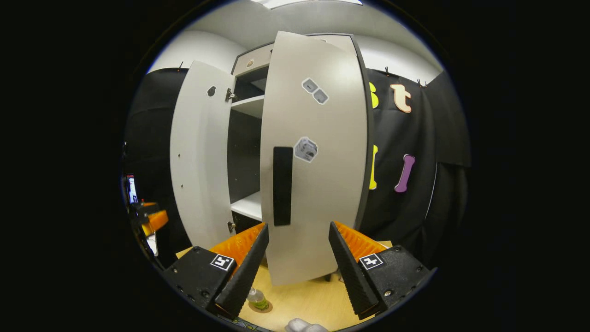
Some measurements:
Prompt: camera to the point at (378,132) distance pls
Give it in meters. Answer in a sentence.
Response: The range from the camera to the point at (378,132) is 0.773 meters.

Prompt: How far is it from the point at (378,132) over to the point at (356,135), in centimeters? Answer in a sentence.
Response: The Euclidean distance from the point at (378,132) to the point at (356,135) measures 69.7 centimeters.

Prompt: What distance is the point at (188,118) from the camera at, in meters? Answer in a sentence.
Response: The depth of the point at (188,118) is 0.291 meters.

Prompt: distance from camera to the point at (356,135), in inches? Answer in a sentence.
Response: From the viewpoint of this photo, the point at (356,135) is 11.0 inches away.

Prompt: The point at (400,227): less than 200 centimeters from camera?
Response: yes

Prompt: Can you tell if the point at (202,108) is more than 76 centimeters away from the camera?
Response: no

